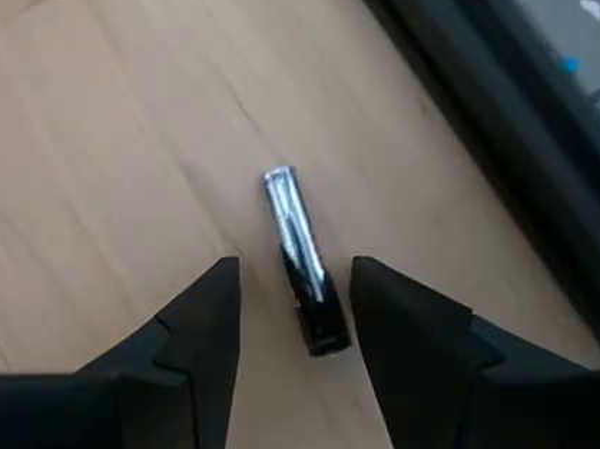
Checking: how far is the lone battery near (301, 259) from my camera right now?
10.6 cm.
How long is the lone battery near (301, 259)?
4.5 cm.
